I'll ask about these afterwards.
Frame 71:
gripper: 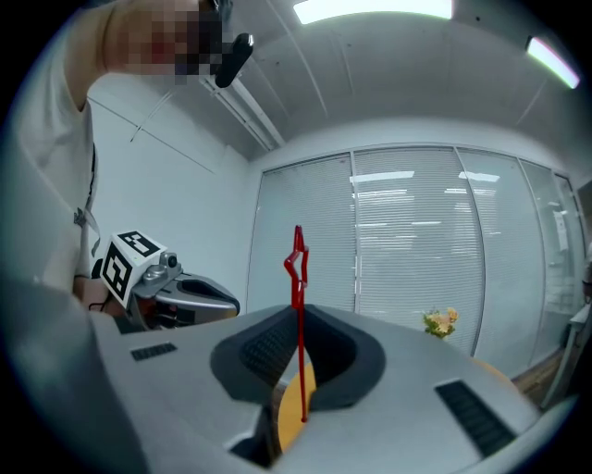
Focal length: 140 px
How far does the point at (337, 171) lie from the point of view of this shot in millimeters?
It's 1222 millimetres away.
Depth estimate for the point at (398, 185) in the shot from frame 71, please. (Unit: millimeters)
It's 970 millimetres away.
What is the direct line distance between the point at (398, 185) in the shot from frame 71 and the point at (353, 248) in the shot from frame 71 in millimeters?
That's roughly 650 millimetres.
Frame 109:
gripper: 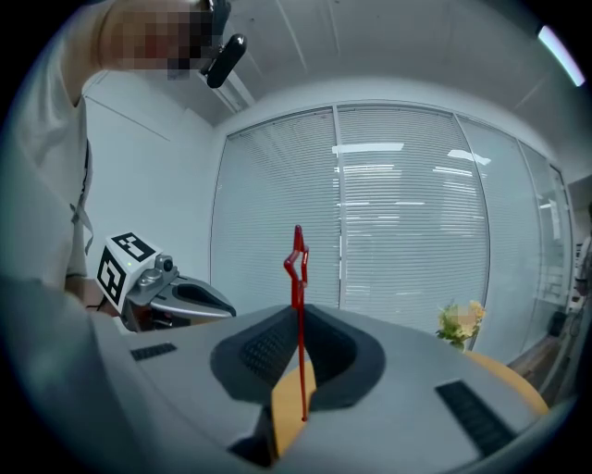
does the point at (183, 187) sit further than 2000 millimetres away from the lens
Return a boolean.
False
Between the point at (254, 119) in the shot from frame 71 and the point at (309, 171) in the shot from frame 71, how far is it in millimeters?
Roughly 870 millimetres.
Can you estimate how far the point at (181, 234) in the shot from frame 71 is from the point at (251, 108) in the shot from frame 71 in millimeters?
They're about 1374 millimetres apart.
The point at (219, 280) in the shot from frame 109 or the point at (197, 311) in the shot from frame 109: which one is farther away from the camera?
The point at (219, 280) in the shot from frame 109 sits farther back.
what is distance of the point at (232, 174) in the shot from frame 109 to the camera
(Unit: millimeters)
It's about 1052 millimetres away.
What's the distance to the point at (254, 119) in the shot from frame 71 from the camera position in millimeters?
Looks like 1247 millimetres.
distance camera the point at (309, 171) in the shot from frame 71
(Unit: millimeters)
1341 millimetres.
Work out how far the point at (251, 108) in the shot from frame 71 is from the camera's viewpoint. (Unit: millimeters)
Somewhere near 1083 millimetres.
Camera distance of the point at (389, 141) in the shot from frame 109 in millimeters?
733 millimetres.
